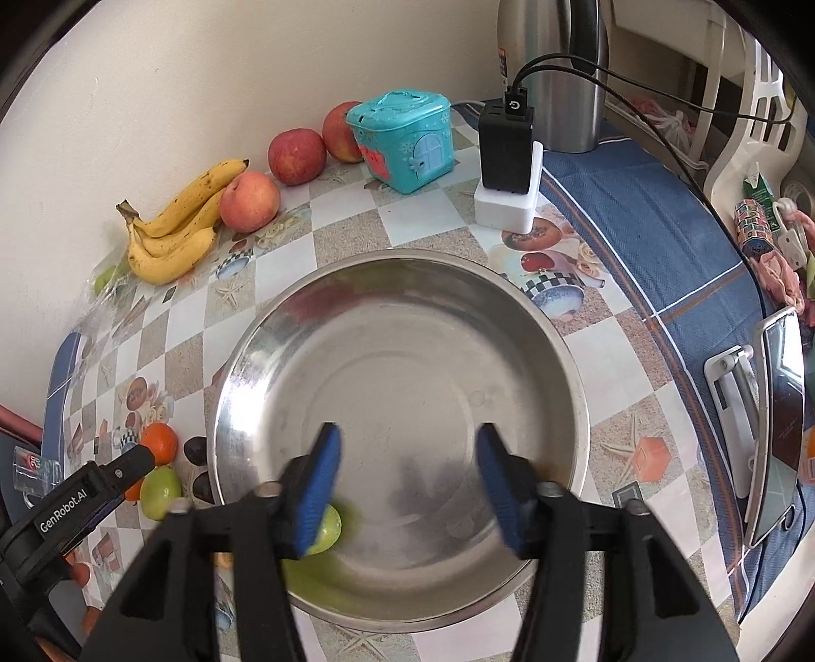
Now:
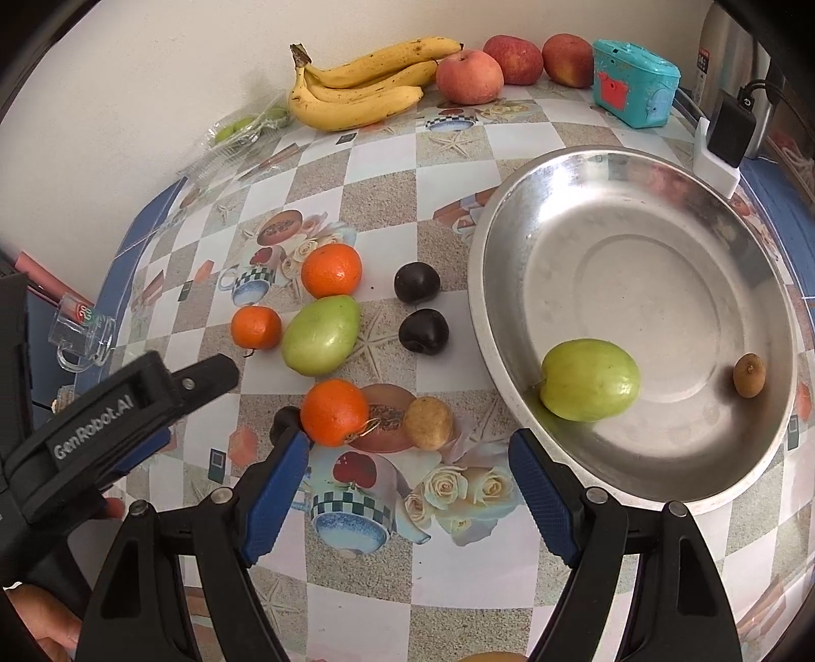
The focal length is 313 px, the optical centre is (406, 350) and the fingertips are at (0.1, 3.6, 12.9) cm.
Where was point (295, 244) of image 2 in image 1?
[145, 411]
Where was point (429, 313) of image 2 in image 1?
[206, 476]
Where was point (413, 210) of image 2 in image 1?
[201, 377]
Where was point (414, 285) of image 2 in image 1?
[196, 455]
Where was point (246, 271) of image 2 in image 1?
[124, 433]
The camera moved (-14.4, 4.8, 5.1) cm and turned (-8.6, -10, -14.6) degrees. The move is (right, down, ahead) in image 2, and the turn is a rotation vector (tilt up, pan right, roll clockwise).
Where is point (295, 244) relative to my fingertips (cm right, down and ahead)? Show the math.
Match in image 1: (145, 411)
Lens distortion: too large to triangulate
Estimated depth ≈ 24.3 cm
Right of the camera ≈ -9.3 cm
Down from the camera ≈ -9.0 cm
From the fingertips = (right, down, depth) - fingertips = (-9.3, -9.0, 24.3) - (0.1, 3.6, 12.9) = (-9.4, -12.6, 11.4) cm
If I closed now, would that point be between the fingertips? no
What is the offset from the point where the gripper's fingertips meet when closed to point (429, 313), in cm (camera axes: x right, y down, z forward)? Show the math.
Match in image 1: (206, 476)
Lens distortion: too large to triangulate
Estimated depth ≈ 16.7 cm
Right of the camera = (x - centre x) * depth / focal length = (429 - 406) * 16.7 / 313 = 1.2 cm
Down from the camera = (y - centre y) * depth / focal length = (313 - 350) * 16.7 / 313 = -2.0 cm
From the fingertips = (right, down, depth) - fingertips = (1.2, -2.0, 16.7) - (0.1, 3.6, 12.9) = (1.1, -5.6, 3.8) cm
If I closed now, would that point be between the fingertips? no
